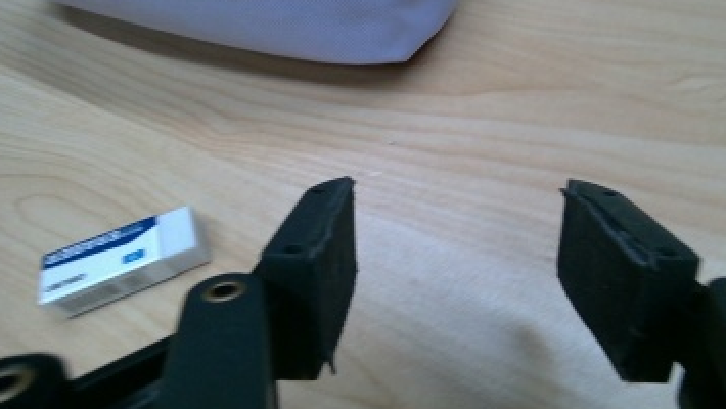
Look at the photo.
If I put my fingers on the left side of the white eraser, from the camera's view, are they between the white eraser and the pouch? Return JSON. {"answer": "no"}
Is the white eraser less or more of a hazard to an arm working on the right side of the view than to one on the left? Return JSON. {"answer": "less"}
